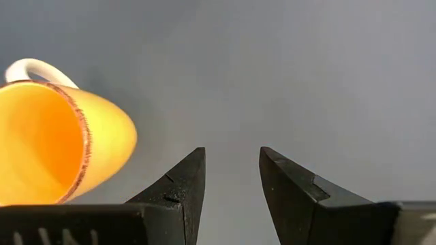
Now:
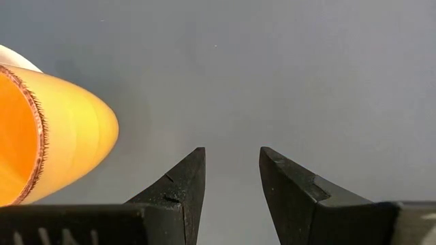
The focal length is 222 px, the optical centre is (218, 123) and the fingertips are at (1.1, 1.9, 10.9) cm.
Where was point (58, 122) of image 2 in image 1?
[98, 135]
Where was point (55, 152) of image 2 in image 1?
[95, 159]
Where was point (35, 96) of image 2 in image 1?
[83, 113]
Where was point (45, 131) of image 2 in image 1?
[90, 143]
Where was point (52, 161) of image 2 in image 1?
[92, 167]
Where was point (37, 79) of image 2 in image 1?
[81, 97]
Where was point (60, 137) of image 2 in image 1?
[99, 147]
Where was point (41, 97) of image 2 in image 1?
[87, 114]
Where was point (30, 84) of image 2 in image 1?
[79, 102]
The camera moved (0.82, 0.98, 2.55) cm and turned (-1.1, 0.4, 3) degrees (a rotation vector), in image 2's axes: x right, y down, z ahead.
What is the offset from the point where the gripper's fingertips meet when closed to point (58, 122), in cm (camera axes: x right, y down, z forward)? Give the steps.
Same point in image 1: (98, 135)
Lens distortion: small
With the camera's turn undone = (98, 135) rotated by (1.1, -0.4, -3) degrees = (97, 137)
Shift in x = 97 - 58 = 39 px
Pixels from centre = 97 - 218 = -121 px
Depth = (focal length * move right - pixels from centre * move ahead) / shift = (222 * 0.82 - (-121) * 2.55) / 39 = (182.04 - (-308.55)) / 39 = 490.59 / 39 = 12.6 cm
Right of the camera: about -9.3 cm
Down from the camera: about 0.0 cm
Offset = (right, down, depth) - fingertips = (-9.3, 0.0, 12.6) - (1.1, 1.9, 10.9) = (-10.4, -1.9, 1.7) cm
Between the fingers? no
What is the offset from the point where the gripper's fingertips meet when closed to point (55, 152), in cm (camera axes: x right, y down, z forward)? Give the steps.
Same point in image 1: (95, 159)
Lens distortion: small
With the camera's turn undone = (95, 159) rotated by (1.1, -0.4, -3) degrees = (95, 161)
Shift in x = 95 - 55 = 40 px
Pixels from centre = 95 - 218 = -123 px
Depth = (focal length * move right - pixels from centre * move ahead) / shift = (222 * 0.82 - (-123) * 2.55) / 40 = (182.04 - (-313.65)) / 40 = 495.69 / 40 = 12.4 cm
Right of the camera: about -9.3 cm
Down from the camera: about 1.6 cm
Offset = (right, down, depth) - fingertips = (-9.3, 1.6, 12.4) - (1.1, 1.9, 10.9) = (-10.4, -0.3, 1.5) cm
Between the fingers? no
